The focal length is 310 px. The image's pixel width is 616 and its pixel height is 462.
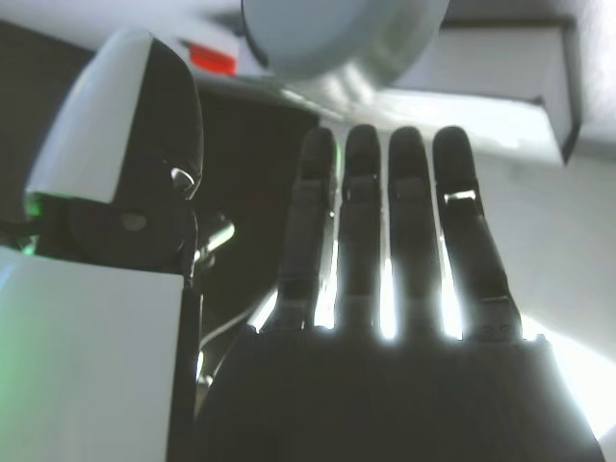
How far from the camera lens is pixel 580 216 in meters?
0.331

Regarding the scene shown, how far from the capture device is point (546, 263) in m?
0.353

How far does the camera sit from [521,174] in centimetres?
36.5

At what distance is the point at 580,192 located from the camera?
1.082 feet

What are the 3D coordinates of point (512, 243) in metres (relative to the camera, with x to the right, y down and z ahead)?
(0.232, 0.013, 0.374)

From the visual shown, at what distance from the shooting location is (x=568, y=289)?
0.340m

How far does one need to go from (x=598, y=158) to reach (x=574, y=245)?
0.325 feet

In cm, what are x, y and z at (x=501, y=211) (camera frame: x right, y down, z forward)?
(22.1, -2.9, 38.0)

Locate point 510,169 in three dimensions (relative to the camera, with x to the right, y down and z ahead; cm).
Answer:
(22.8, -8.0, 37.1)

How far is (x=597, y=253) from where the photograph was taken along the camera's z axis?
0.322 meters

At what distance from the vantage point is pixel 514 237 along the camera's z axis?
14.63 inches

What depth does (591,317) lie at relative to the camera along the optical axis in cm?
32.7

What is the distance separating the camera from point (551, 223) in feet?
1.142
